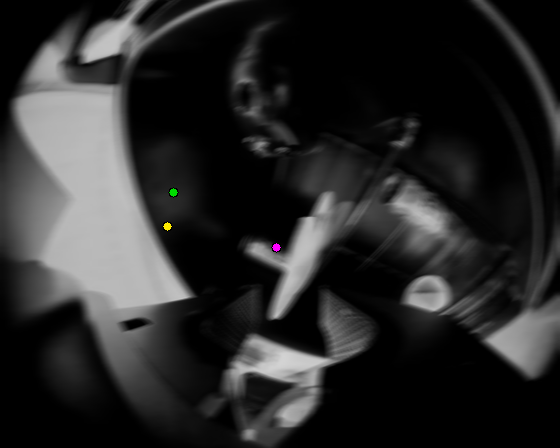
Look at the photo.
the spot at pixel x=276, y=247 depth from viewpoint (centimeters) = 26
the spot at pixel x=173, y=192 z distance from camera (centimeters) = 10
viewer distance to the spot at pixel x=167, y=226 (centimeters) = 10
